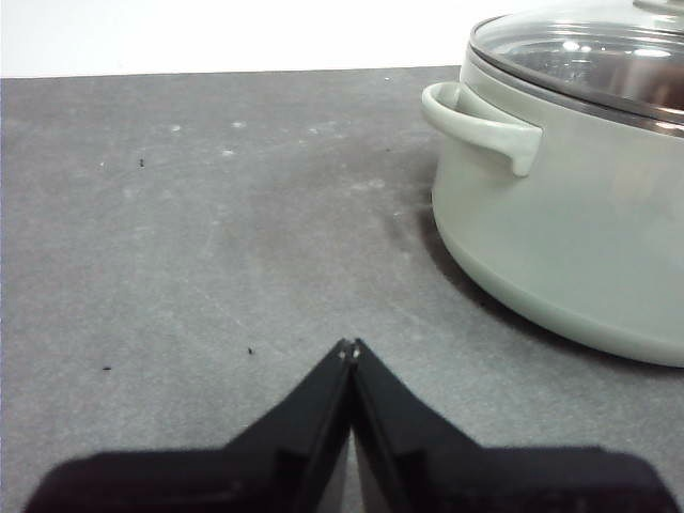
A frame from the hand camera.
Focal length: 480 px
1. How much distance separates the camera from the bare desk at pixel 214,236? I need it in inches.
Roughly 13.9 inches from the viewpoint.
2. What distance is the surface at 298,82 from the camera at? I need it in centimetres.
Close to 66.4 centimetres.
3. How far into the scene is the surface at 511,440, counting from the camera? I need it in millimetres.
Maybe 230 millimetres.
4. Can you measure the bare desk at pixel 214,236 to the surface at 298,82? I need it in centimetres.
roughly 38.3 centimetres
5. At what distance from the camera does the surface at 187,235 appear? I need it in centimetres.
I'd say 35.3 centimetres.
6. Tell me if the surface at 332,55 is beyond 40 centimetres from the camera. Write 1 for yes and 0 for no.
1
